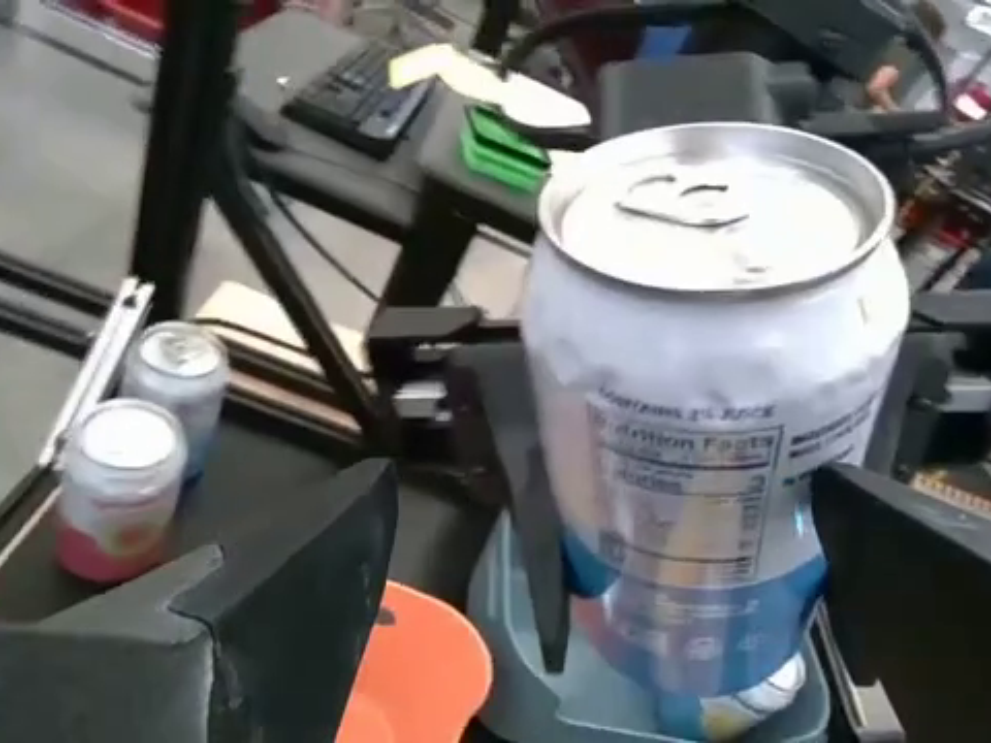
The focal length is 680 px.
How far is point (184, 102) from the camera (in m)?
0.421
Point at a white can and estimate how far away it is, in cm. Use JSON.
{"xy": [721, 302], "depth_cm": 9.3}
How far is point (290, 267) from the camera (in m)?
0.511
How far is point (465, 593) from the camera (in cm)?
57.4
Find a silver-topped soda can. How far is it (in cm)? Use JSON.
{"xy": [174, 374], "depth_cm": 44.5}
